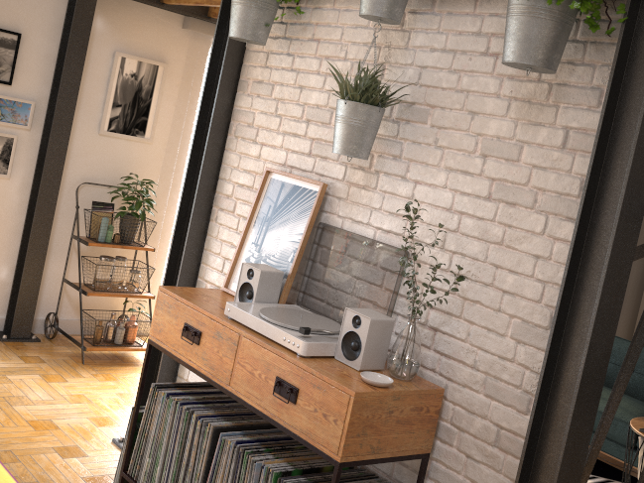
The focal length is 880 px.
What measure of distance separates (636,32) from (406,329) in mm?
1218

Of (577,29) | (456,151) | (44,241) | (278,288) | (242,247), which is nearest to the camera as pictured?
(577,29)

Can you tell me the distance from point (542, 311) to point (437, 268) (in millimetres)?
370

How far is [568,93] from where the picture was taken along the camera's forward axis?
2818mm

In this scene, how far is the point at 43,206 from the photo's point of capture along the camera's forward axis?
567 cm

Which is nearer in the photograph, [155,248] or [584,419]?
[584,419]

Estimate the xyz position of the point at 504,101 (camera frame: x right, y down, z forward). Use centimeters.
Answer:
(63, -48, 301)

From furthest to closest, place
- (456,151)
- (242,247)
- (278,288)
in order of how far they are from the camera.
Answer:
1. (242,247)
2. (278,288)
3. (456,151)

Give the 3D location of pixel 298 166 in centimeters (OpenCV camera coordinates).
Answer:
(-10, -33, 382)

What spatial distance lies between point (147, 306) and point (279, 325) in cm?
347

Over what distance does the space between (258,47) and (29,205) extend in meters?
2.39

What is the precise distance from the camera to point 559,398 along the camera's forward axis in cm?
272

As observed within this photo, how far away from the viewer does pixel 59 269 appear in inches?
237

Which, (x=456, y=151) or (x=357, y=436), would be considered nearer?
(x=357, y=436)

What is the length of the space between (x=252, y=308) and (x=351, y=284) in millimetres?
400

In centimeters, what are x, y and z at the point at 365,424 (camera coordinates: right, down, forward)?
(14, 58, 286)

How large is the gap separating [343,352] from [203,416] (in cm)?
70

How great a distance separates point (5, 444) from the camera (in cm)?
418

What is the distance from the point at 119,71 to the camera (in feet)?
19.5

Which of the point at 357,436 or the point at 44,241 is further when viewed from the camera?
the point at 44,241

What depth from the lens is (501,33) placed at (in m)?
3.04

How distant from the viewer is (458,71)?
317 cm

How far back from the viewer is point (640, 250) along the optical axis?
2803mm
